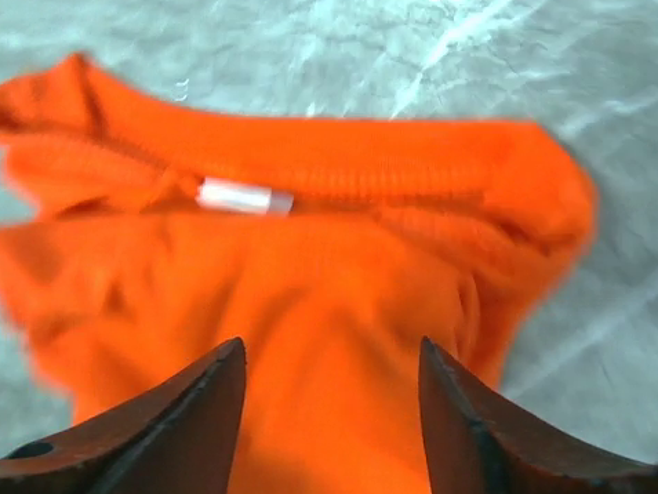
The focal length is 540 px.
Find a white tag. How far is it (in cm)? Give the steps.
Pixel: (220, 195)
Endpoints: (199, 190), (291, 208)
Size in the image = sqrt((291 - 199)^2 + (208 - 190)^2) = 94 px
Actual size ≈ 3.4 cm
Depth = focal length * actual size / size in the image = 540 * 3.4 / 94 = 19.5 cm
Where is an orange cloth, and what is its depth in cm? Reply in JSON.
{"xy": [435, 229], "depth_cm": 18.0}
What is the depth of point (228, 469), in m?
0.13
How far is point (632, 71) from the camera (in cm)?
15.9
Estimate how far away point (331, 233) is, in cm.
18.2
